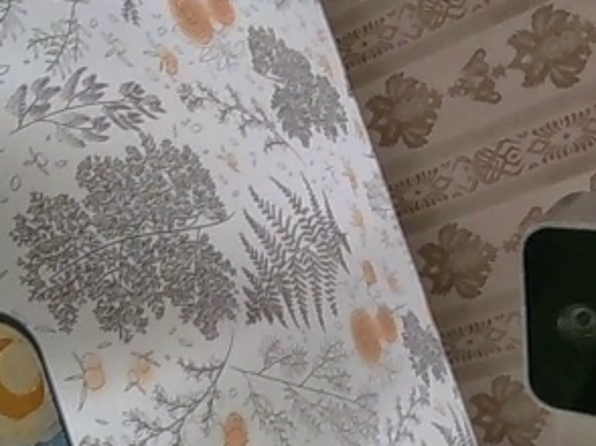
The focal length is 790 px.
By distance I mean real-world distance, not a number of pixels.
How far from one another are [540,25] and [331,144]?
0.206 m

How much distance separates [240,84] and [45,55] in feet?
0.544

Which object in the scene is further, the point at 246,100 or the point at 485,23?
the point at 485,23

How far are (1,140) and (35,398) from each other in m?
0.153

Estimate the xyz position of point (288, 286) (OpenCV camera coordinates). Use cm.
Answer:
(-0.5, 3.9, 47.4)

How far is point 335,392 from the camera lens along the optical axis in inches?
18.78

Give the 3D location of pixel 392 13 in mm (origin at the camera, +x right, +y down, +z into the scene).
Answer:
(83, -184, 700)

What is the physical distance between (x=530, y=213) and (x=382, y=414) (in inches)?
9.41

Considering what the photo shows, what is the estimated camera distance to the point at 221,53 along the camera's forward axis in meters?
0.497

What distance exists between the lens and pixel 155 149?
0.405m

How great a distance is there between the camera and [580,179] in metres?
0.640

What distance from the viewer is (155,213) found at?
387 millimetres

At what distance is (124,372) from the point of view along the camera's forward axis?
1.093ft

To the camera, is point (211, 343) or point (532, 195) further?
point (532, 195)

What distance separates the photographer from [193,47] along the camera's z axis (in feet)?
1.545

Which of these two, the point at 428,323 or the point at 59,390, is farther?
the point at 428,323

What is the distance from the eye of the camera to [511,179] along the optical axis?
2.182ft

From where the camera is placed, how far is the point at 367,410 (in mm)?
505

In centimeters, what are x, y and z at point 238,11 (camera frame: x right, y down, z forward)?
(-4.0, -14.1, 53.7)

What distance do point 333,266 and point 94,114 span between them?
0.696ft

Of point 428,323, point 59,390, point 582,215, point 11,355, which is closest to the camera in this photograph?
point 582,215

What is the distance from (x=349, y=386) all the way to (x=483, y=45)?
12.93 inches

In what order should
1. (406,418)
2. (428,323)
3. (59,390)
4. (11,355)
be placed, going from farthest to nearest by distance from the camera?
1. (428,323)
2. (406,418)
3. (59,390)
4. (11,355)
